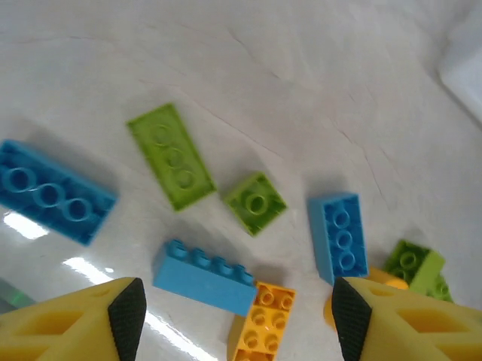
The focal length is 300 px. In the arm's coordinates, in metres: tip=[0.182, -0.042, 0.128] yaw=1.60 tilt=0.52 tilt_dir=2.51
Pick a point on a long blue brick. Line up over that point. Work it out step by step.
Long blue brick: at (203, 274)
Spot straight below the gripper: (181, 225)
Offset right in the picture ≈ 0.007 m
Offset up in the picture ≈ -0.024 m
Picture right, in the arm's axes = (cos(yaw), sin(yaw)) = (cos(1.60), sin(1.60)) = (-0.029, 1.000)
Picture up, in the arm's axes = (-sin(yaw), cos(yaw)) = (-1.000, -0.029)
Move = offset right * picture right + offset up * picture up = 0.007 * (-0.029, 1.000) + (-0.024) * (-1.000, -0.029) = (0.024, 0.008) m
New position = tip + move = (0.182, -0.042) + (0.024, 0.008) = (0.206, -0.034) m
Length of the move = sqrt(0.024^2 + 0.008^2) = 0.025 m
Lined up to begin with (within 0.02 m)? 0.025 >= 0.02, so no
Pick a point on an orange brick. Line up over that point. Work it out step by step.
Orange brick: at (264, 320)
Spot straight below the gripper: (181, 225)
Offset right in the picture ≈ 0.051 m
Offset up in the picture ≈ -0.067 m
Picture right, in the arm's axes = (cos(yaw), sin(yaw)) = (cos(1.60), sin(1.60)) = (-0.029, 1.000)
Picture up, in the arm's axes = (-sin(yaw), cos(yaw)) = (-1.000, -0.029)
Move = offset right * picture right + offset up * picture up = 0.051 * (-0.029, 1.000) + (-0.067) * (-1.000, -0.029) = (0.066, 0.053) m
New position = tip + move = (0.182, -0.042) + (0.066, 0.053) = (0.248, 0.011) m
Length of the move = sqrt(0.066^2 + 0.053^2) = 0.085 m
Lined up to begin with (within 0.02 m)? 0.085 >= 0.02, so no
